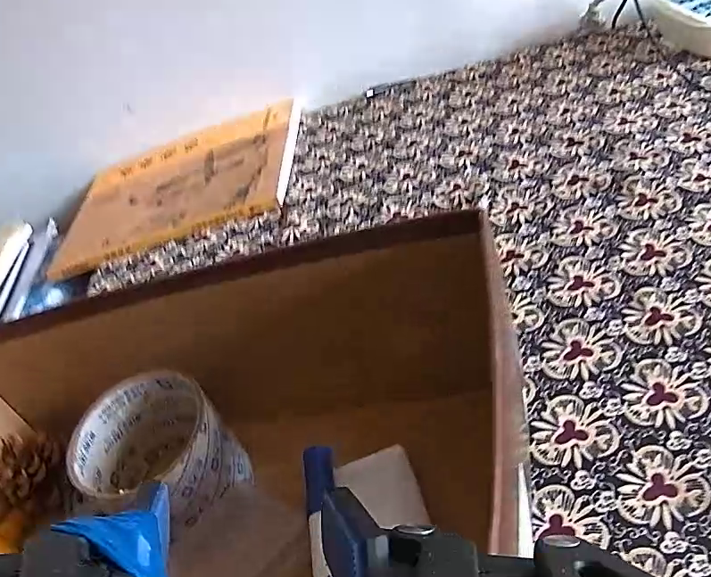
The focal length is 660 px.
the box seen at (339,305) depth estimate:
30.4cm
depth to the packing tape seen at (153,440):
36.1cm
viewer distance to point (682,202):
38.4cm
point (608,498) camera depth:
26.7cm
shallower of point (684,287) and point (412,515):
Point (412,515)
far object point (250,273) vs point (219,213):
Point (219,213)
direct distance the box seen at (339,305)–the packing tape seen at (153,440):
14.4cm
